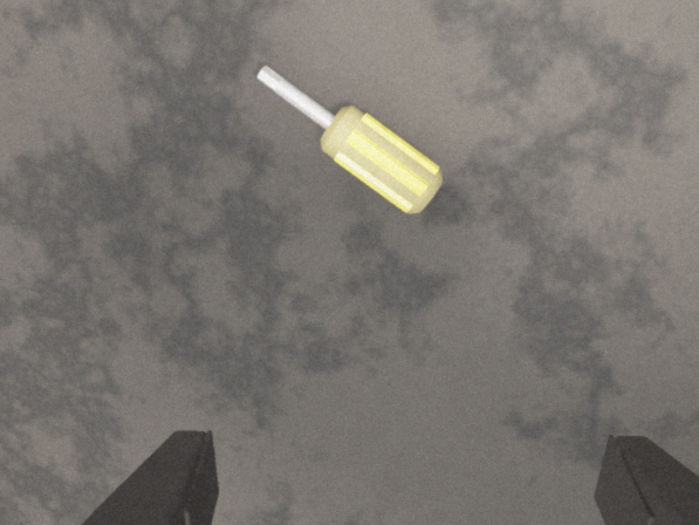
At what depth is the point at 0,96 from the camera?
0.347 metres

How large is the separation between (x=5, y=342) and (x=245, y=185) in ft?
0.674

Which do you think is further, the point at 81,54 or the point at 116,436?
the point at 116,436

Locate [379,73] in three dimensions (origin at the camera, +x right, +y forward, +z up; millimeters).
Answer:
(14, 299, 84)

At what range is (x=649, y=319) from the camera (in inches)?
12.50

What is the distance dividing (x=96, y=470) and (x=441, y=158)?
32.0 cm

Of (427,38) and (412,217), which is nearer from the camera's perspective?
(427,38)

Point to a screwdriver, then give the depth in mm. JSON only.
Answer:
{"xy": [367, 149], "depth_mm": 288}

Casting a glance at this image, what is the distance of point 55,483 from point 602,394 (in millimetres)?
371

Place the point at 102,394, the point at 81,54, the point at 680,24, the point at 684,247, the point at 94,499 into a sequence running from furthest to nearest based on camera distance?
1. the point at 94,499
2. the point at 102,394
3. the point at 81,54
4. the point at 684,247
5. the point at 680,24

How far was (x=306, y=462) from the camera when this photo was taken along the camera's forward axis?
15.90 inches

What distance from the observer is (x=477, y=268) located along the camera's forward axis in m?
0.327

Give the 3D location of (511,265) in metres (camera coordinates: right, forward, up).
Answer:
(0.078, 0.322, -0.001)

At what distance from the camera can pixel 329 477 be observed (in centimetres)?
40.5

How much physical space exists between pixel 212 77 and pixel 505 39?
0.135 m

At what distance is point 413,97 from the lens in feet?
0.984

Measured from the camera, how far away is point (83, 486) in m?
0.459

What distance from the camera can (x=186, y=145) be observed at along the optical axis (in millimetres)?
334
